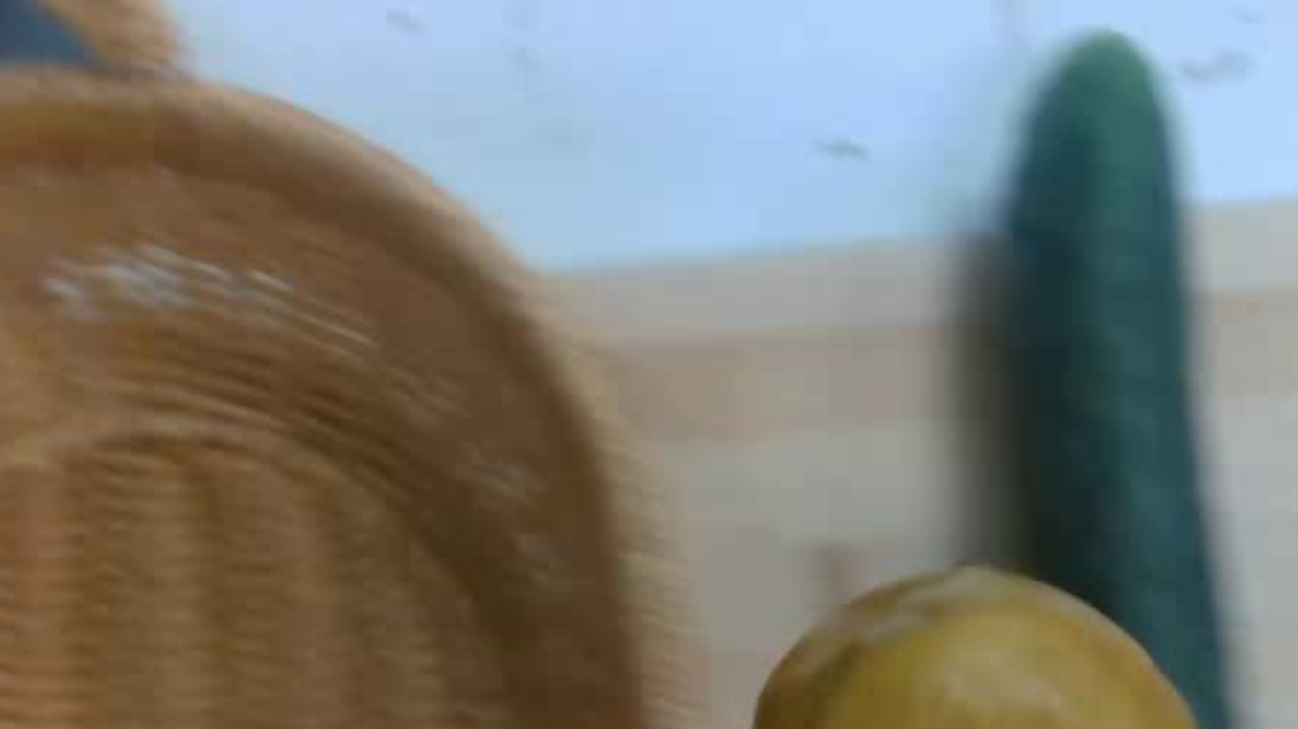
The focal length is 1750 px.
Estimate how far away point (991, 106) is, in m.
0.396
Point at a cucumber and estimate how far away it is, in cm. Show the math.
Location: (1093, 280)
Edges: (1014, 434), (1193, 415)
Span in the image = sqrt((1193 - 1014)**2 + (434 - 415)**2) = 180 px
Physical span ~ 3.5 cm
Depth = focal length * physical span / span in the image = 1750 * 3.5 / 180 = 34.0 cm
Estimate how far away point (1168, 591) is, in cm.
32.7
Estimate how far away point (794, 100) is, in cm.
40.5
